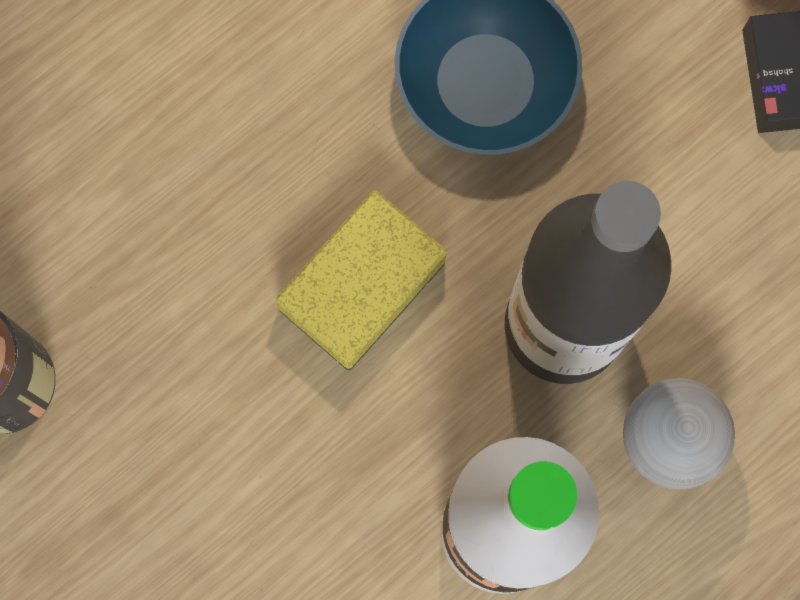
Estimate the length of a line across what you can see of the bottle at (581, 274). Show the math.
Real size ≈ 7.3 cm
Endpoints: (533, 235), (643, 323)
Size in the image = √((643 - 533)² + (323 - 235)²) = 141 px
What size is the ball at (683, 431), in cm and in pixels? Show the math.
Real size ≈ 6.5 cm
Endpoints: (626, 451), (731, 416)
Size in the image = √((731 - 626)² + (451 - 416)²) = 111 px
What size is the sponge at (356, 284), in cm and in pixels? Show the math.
Real size ≈ 9.5 cm
Endpoints: (310, 337), (412, 222)
Size in the image = √((412 - 310)² + (337 - 222)²) = 154 px
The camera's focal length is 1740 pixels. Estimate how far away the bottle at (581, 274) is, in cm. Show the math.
Depth = focal length × real size / size in the image = 1740 × 7.3 / 141 = 90.1 cm
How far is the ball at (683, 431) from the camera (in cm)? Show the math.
Depth = focal length × real size / size in the image = 1740 × 6.5 / 111 = 101.9 cm
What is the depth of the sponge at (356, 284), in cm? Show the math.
Depth = focal length × real size / size in the image = 1740 × 9.5 / 154 = 107.3 cm
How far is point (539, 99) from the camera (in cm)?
111.5
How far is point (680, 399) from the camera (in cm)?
102.6
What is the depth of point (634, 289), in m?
0.879
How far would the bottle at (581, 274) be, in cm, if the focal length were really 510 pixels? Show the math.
Depth = focal length × real size / size in the image = 510 × 7.3 / 141 = 26.4 cm
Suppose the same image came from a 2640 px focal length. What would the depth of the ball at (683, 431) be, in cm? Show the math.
Depth = focal length × real size / size in the image = 2640 × 6.5 / 111 = 154.6 cm
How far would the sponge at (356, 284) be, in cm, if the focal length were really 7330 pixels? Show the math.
Depth = focal length × real size / size in the image = 7330 × 9.5 / 154 = 452.2 cm
